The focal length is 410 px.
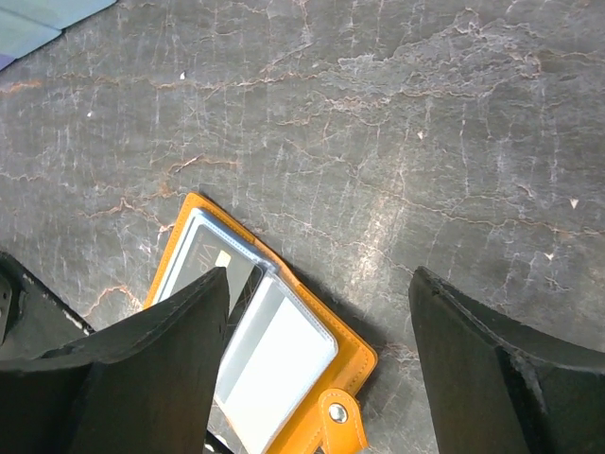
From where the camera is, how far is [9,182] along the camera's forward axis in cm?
40.4

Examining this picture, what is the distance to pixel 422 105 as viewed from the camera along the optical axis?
7.59 inches

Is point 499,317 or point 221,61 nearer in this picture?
point 499,317

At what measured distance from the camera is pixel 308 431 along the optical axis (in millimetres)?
209

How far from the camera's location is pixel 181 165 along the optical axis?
0.280 meters

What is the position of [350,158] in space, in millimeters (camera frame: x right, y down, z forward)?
(25, -36, 214)

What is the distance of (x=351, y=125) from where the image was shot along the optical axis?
213 millimetres

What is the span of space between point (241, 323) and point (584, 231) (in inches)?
7.06

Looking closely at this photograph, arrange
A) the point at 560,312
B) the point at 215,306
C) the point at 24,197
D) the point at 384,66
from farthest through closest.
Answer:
1. the point at 24,197
2. the point at 384,66
3. the point at 560,312
4. the point at 215,306

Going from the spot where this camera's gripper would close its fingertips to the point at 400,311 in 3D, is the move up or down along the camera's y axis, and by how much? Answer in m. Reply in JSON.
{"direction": "down", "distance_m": 0.025}

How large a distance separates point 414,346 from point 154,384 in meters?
0.145

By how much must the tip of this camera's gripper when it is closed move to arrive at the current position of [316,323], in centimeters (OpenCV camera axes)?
(0.1, 3.2, 5.7)

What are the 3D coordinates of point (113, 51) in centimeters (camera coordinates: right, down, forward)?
(-14.2, -13.2, 31.4)

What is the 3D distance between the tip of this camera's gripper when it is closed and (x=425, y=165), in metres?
0.083

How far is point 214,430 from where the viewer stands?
0.893ft

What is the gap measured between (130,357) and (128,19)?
0.999ft

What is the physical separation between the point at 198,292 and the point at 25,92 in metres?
0.375

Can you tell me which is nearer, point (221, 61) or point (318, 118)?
point (318, 118)

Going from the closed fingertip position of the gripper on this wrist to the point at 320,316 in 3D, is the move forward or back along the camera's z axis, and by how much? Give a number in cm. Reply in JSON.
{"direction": "forward", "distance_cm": 6.1}

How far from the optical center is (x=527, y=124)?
0.169 m

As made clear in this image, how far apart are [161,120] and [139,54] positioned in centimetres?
5.4

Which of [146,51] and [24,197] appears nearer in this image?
[146,51]

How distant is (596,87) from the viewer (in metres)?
0.156

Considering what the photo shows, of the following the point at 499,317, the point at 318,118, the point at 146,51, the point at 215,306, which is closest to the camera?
the point at 499,317

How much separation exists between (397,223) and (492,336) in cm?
12.1

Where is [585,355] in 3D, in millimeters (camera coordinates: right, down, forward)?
(50, 23, 69)

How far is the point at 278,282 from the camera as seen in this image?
22.6 centimetres
